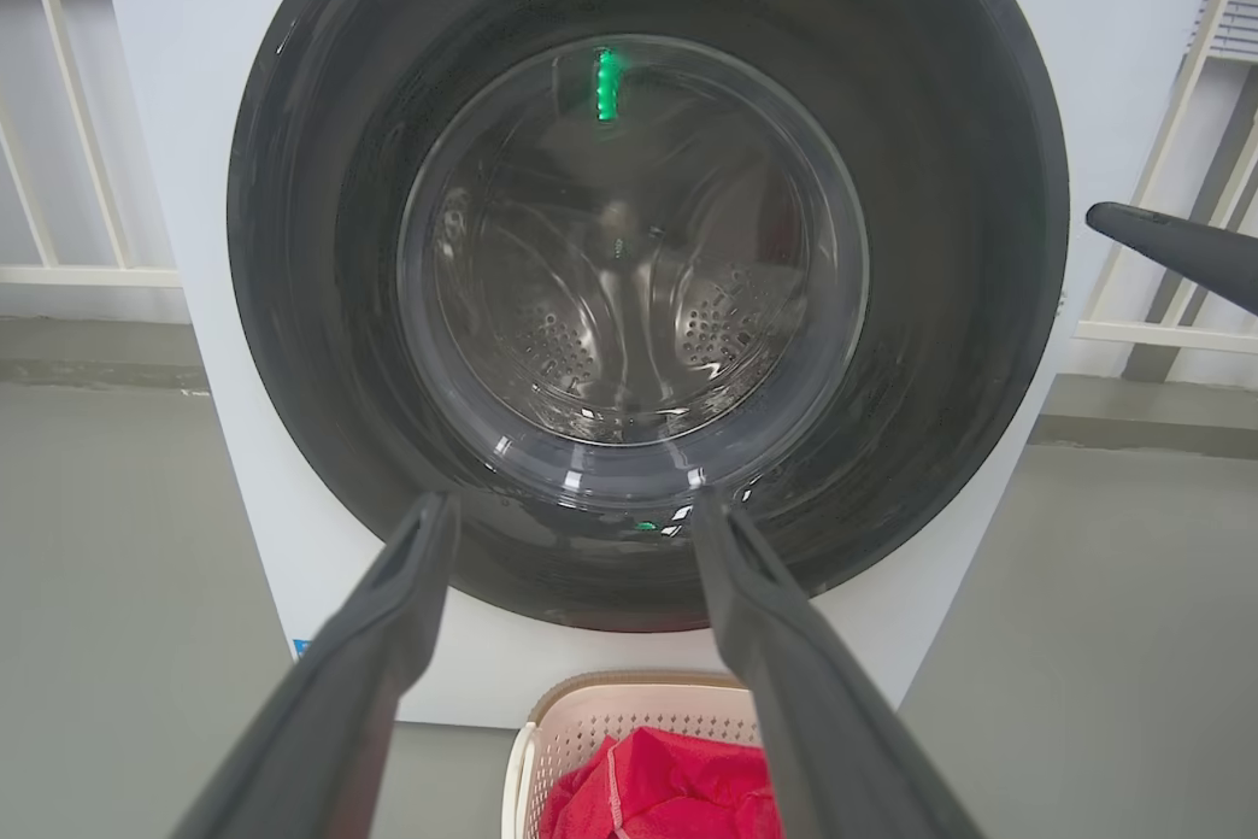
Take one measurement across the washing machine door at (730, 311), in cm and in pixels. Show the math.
True size ≈ 47.3 cm
Endpoints: (239, 311), (1056, 311)
Size in the image = 1056 − 239 = 817 px
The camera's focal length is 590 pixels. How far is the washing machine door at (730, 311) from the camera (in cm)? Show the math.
Depth = focal length × true size ÷ size in the image = 590 × 47.3 ÷ 817 = 34.2 cm
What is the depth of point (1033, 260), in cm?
30.6
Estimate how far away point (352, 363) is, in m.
0.387
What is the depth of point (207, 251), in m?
0.376
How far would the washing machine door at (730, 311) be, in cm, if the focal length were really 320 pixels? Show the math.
Depth = focal length × true size ÷ size in the image = 320 × 47.3 ÷ 817 = 18.5 cm
